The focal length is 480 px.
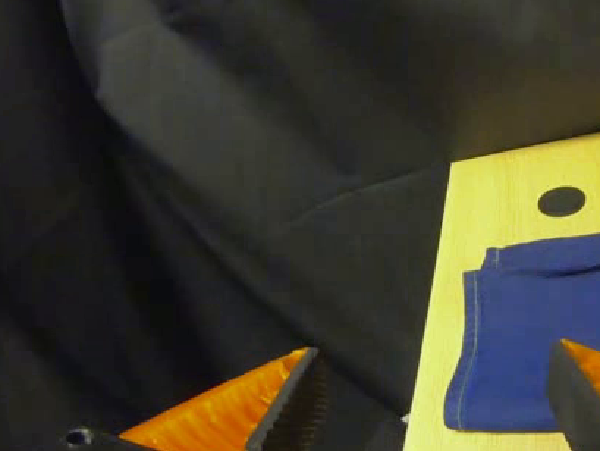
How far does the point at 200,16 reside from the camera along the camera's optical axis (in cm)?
49.2

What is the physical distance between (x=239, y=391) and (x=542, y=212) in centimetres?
42.1

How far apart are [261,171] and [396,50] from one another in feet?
0.84

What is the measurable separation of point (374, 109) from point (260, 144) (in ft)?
0.53

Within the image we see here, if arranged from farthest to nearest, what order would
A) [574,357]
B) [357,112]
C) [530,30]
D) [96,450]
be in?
[357,112]
[530,30]
[574,357]
[96,450]

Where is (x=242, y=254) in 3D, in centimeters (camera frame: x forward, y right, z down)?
(69.9, -8.7, 5.0)

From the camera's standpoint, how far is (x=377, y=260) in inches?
27.61

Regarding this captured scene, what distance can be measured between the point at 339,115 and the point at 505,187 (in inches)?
8.79

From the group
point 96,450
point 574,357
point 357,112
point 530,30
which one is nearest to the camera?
point 96,450

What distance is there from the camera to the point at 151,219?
2.067 feet

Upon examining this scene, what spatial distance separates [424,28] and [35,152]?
0.46 m

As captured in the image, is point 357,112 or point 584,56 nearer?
point 584,56

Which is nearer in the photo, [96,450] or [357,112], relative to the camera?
[96,450]

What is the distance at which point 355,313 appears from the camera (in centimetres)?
76.6

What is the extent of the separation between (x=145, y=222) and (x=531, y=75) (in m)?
0.53

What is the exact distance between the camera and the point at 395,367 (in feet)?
2.65

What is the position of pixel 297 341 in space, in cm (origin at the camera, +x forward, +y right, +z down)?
(77.6, -1.3, 22.1)

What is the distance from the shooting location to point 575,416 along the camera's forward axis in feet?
0.35

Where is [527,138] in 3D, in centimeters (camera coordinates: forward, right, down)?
(51.8, 27.8, -11.9)

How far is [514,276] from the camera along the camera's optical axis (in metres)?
0.40

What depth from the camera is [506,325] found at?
35.8 centimetres

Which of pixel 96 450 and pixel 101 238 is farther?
pixel 101 238

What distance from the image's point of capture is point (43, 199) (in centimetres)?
48.2
